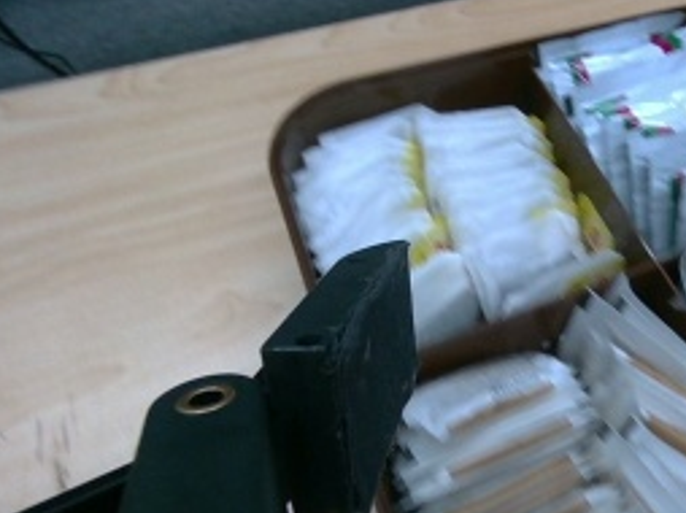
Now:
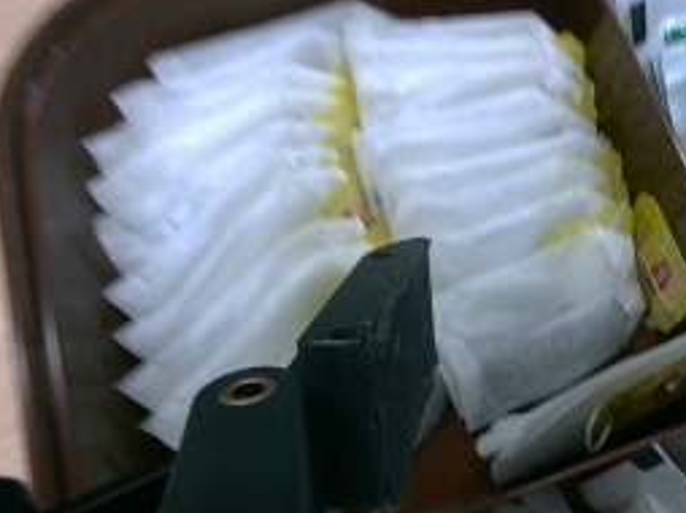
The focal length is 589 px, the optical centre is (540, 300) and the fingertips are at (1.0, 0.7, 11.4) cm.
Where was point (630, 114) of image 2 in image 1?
[571, 155]
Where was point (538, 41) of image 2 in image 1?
[517, 120]
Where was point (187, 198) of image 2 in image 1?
[341, 201]
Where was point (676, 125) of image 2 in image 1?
[595, 157]
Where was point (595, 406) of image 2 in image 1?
[559, 287]
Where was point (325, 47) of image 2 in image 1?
[405, 128]
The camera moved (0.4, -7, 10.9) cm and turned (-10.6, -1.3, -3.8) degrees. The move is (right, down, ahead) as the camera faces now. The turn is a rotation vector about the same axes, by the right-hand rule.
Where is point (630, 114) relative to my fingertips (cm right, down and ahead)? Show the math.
In image 1: (571, 155)
Lens distortion: small
Corrected for the turn = (571, 155) rotated by (10.6, 1.3, 3.8) degrees = (601, 35)
Shift in y = 35 − 114 = -79 px
Pixels from centre = 35 − 300 = -265 px
Depth = (focal length × move down − pixels from centre × move ahead) / shift = (589 × (-7) − (-265) × 10.9) / (-79) = (-4123 − (-2888.5)) / (-79) = -1234.5 / (-79) = 15.6 cm
Right of the camera = (x − centre x) × depth / focal length = (630 − 540) × 15.6 / 589 = 2.4 cm
Down from the camera = (y − centre y) × depth / focal length = (114 − 300) × 15.6 / 589 = -4.9 cm
From the fingertips = (right, down, depth) − fingertips = (2.4, -4.9, 15.6) − (1.0, 0.7, 11.4) = (1.4, -5.6, 4.2) cm
Between the fingers? no
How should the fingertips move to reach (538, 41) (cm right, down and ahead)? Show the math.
In image 1: (517, 120)
Lens distortion: small
Corrected for the turn = (517, 120) rotated by (10.6, 1.3, 3.8) degrees = (546, -8)
Shift in y = -8 − 41 = -49 px
Pixels from centre = -8 − 300 = -308 px
Depth = (focal length × move down − pixels from centre × move ahead) / shift = (589 × (-7) − (-308) × 10.9) / (-49) = (-4123 − (-3357.2)) / (-49) = -765.8 / (-49) = 15.6 cm
Right of the camera = (x − centre x) × depth / focal length = (538 − 540) × 15.6 / 589 = -0.1 cm
Down from the camera = (y − centre y) × depth / focal length = (41 − 300) × 15.6 / 589 = -6.9 cm
From the fingertips = (right, down, depth) − fingertips = (-0.1, -6.9, 15.6) − (1.0, 0.7, 11.4) = (-1.1, -7.6, 4.2) cm
Between the fingers? no
